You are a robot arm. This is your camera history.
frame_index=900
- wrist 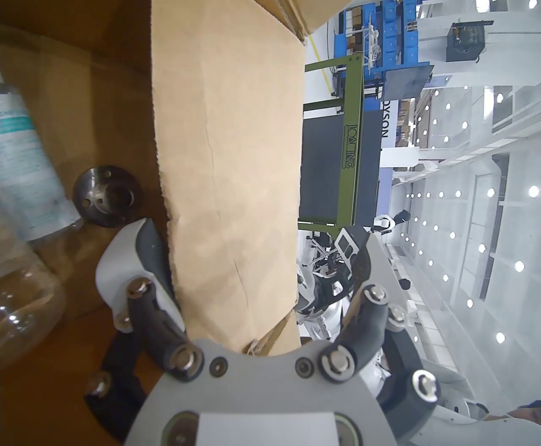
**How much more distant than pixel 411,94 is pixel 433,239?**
203.0 cm

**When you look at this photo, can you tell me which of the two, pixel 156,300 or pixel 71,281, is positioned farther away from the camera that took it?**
Pixel 71,281

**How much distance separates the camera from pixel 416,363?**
6.6 cm

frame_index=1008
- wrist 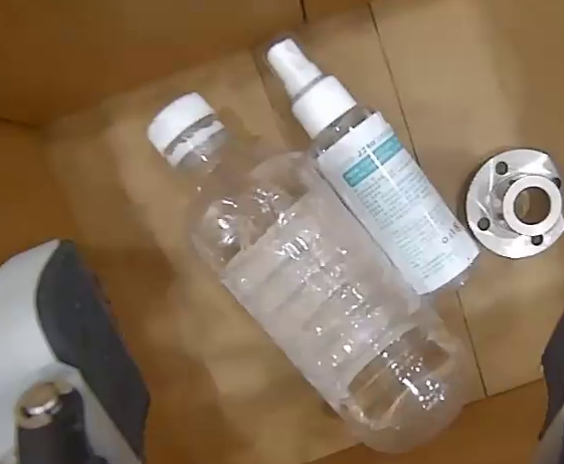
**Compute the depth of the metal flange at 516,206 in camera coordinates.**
23.8 cm

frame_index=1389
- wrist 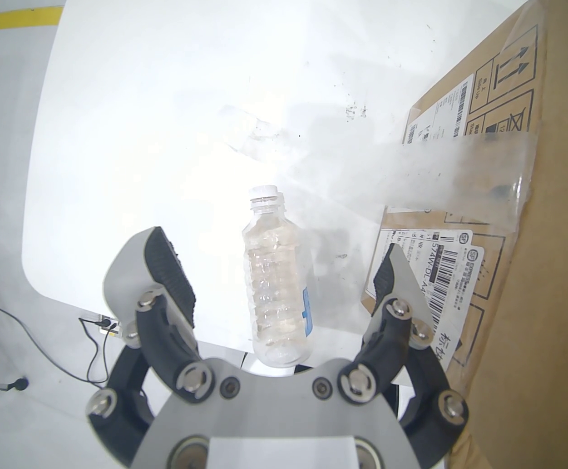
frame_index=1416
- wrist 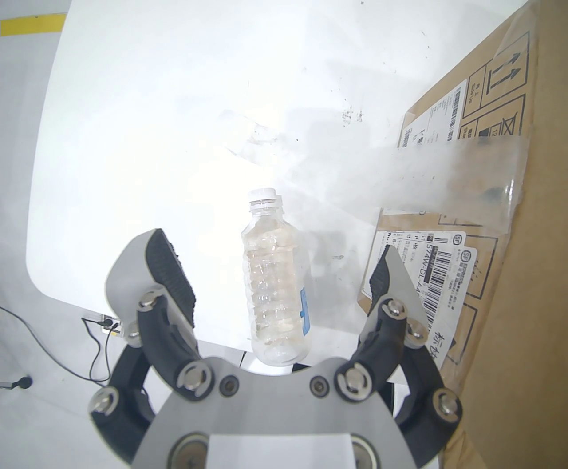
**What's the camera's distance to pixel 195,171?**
25.9 cm

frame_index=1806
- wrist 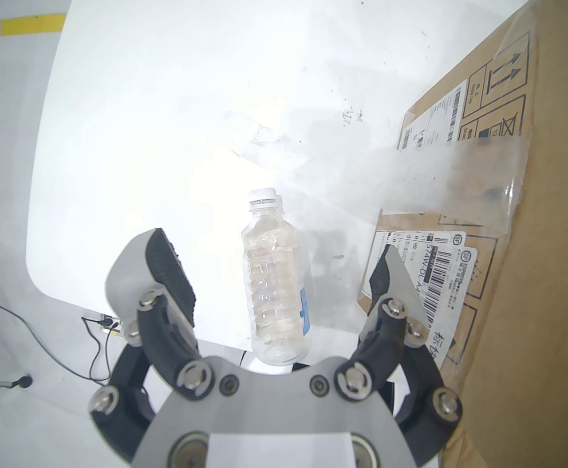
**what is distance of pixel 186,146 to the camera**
25.6 cm

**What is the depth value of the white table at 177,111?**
25.2 cm

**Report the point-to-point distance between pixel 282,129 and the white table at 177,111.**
13.1 cm

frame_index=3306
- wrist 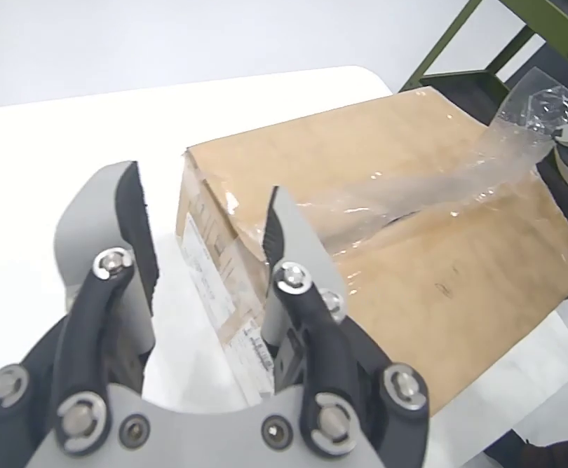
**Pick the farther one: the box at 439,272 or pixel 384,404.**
The box at 439,272

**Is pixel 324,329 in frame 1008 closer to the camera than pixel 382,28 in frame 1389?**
Yes

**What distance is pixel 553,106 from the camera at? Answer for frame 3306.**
27.5 cm

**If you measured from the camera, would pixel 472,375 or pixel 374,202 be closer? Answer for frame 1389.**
Pixel 472,375

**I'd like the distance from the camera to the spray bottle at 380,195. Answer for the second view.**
21.3 cm

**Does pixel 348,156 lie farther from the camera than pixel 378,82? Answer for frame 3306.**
No

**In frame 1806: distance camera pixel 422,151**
18.5 cm

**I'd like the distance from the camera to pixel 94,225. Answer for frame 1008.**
26.2 cm

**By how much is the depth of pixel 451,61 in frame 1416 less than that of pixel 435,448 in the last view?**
17.7 cm

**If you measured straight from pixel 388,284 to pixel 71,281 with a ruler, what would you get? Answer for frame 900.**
22.6 cm

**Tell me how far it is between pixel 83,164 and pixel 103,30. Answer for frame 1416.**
17.8 cm

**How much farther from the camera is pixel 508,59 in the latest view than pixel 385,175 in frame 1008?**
89.3 cm

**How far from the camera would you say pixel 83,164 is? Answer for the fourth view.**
26.4 cm

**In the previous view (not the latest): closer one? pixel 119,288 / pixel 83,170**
Pixel 119,288

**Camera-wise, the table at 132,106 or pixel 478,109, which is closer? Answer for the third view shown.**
Pixel 478,109

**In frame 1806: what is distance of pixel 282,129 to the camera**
24.9 cm

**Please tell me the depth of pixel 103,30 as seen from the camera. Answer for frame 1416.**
24.5 cm

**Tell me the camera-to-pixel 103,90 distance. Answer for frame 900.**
16.3 cm

